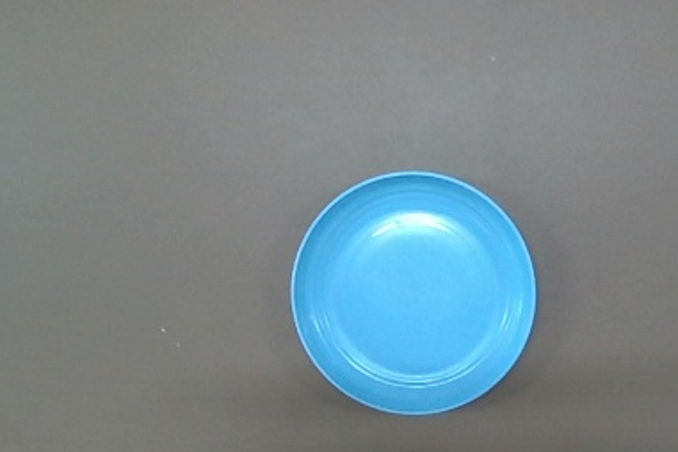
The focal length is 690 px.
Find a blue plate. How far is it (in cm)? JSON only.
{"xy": [413, 294], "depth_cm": 57.3}
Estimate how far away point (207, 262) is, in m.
0.585
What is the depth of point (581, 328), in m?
0.578
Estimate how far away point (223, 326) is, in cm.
58.9
